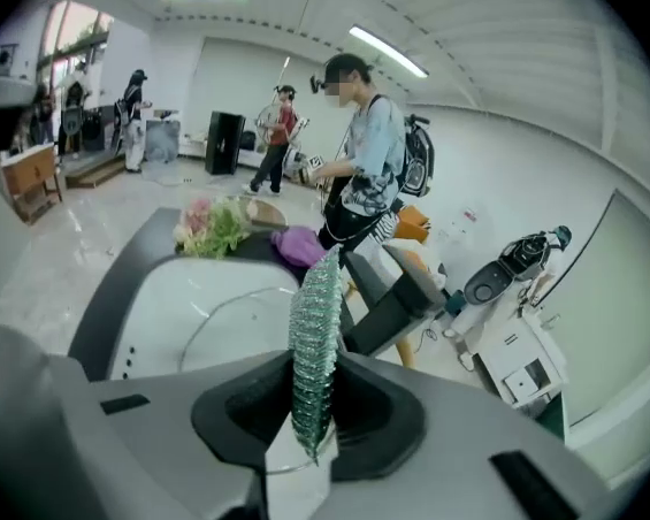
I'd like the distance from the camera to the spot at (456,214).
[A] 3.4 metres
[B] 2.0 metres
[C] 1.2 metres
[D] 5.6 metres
B
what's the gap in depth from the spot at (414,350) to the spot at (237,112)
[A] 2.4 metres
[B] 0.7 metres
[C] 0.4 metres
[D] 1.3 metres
D
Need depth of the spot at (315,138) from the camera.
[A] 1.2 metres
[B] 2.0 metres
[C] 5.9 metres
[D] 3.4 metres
D
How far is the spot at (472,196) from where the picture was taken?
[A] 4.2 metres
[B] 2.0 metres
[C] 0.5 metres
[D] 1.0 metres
B
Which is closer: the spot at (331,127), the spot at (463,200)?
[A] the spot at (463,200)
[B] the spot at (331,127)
A
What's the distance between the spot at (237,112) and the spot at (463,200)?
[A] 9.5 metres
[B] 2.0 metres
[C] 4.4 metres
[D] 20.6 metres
C
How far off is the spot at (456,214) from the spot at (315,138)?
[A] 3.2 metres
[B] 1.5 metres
A
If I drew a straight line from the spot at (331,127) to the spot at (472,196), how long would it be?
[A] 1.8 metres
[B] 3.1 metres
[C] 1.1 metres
B
